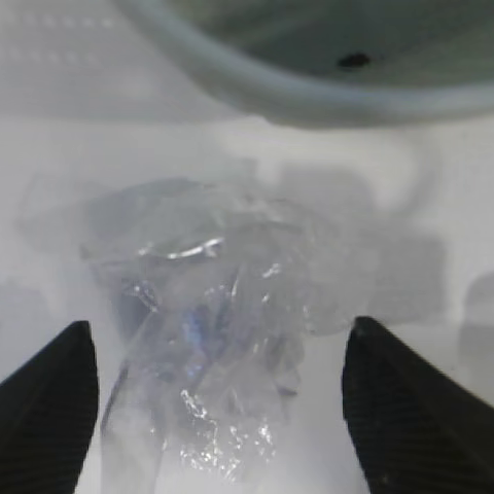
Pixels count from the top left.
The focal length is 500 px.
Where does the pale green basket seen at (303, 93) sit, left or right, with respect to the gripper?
Right.

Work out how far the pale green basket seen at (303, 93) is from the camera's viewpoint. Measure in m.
0.131 m.

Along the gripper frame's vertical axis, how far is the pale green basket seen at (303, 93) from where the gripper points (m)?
Up 0.051 m.

